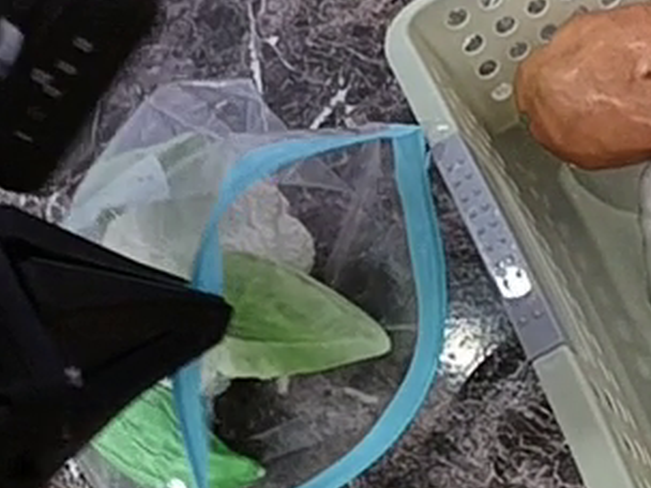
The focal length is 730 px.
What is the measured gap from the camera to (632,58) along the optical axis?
0.237m

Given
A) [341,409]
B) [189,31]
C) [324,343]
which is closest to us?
[324,343]

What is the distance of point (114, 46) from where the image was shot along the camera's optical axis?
0.127 m

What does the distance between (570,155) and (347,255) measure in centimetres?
11.9

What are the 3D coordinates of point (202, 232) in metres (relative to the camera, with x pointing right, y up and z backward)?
(-0.037, 0.004, -0.218)

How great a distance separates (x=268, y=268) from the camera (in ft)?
0.914

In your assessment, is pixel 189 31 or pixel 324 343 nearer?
pixel 324 343

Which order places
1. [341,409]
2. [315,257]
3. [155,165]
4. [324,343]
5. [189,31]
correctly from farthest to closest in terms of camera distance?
1. [189,31]
2. [315,257]
3. [341,409]
4. [324,343]
5. [155,165]

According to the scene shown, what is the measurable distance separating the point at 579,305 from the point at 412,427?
8.3cm

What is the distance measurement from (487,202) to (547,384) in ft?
0.189

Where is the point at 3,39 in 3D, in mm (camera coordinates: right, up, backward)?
(-55, 37, -116)

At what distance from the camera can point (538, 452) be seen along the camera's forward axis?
25.5 centimetres

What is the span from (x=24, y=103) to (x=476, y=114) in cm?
21.2

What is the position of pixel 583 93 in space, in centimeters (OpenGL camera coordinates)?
(9.0, 5.5, -24.5)

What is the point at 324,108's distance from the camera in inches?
15.27

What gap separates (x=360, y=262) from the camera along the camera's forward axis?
0.334m

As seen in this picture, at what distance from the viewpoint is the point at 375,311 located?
0.318 meters

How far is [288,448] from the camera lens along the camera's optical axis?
31.2 centimetres

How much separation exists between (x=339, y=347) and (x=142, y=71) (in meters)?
0.300

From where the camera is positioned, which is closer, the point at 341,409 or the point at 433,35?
the point at 433,35

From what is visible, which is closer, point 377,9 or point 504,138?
point 504,138

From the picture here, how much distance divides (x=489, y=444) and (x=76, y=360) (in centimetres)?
16.6

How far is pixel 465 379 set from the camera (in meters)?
0.283
